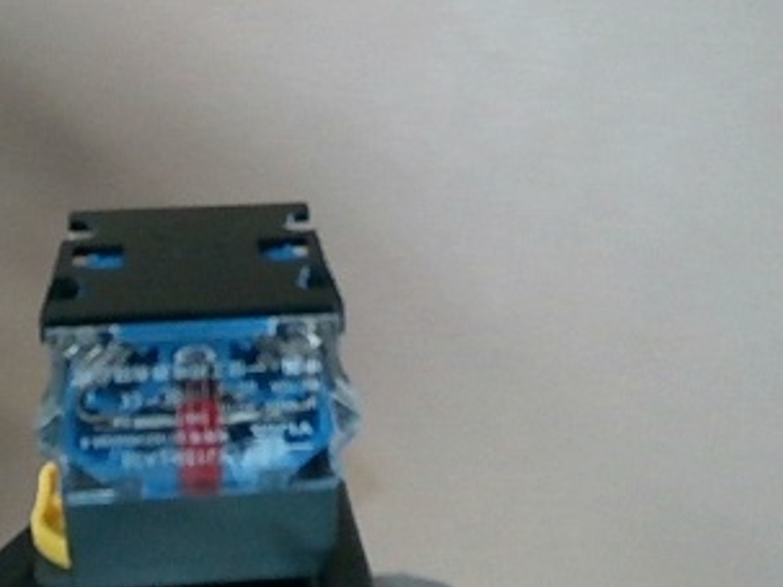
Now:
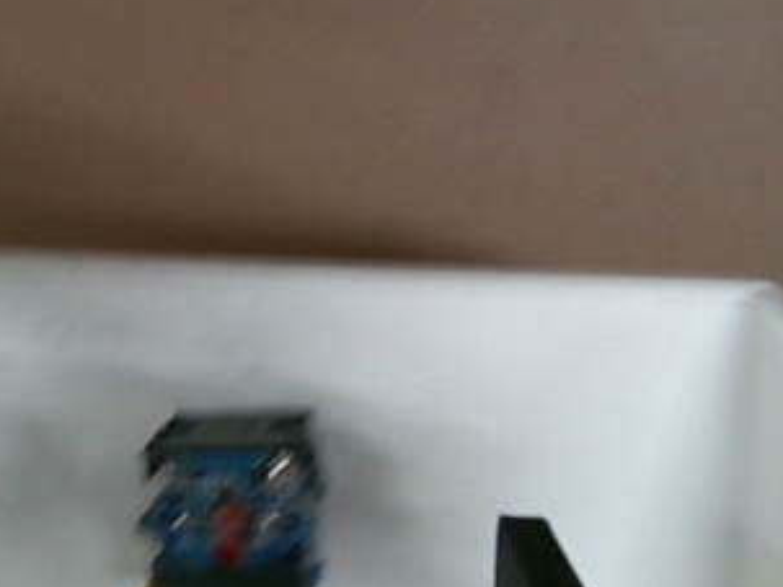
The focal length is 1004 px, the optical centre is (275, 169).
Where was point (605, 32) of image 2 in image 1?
[56, 106]
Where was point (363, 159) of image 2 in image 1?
out of view
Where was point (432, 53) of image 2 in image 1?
out of view
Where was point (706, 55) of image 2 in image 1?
[141, 156]
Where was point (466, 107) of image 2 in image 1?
out of view
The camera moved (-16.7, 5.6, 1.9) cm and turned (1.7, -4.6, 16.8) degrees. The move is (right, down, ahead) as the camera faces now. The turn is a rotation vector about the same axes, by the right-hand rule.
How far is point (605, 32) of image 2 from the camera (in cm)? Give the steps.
Match in image 1: (56, 106)
Lens distortion: small
Corrected for the turn = (56, 106) rotated by (-1.7, 4.6, -16.8) degrees = (134, 189)
Parallax in x = 134 - 605 = -471 px
Pixels from centre = 134 - 275 = -141 px
Depth = (focal length * move right - pixels from centre * move ahead) / parallax = (1004 * (-16.7) - (-141) * 1.9) / (-471) = (-16766.8 - (-267.9)) / (-471) = -16498.9 / (-471) = 35.0 cm
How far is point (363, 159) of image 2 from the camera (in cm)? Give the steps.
Match in image 1: out of view, so can't triangulate
Depth ~ 36.2 cm
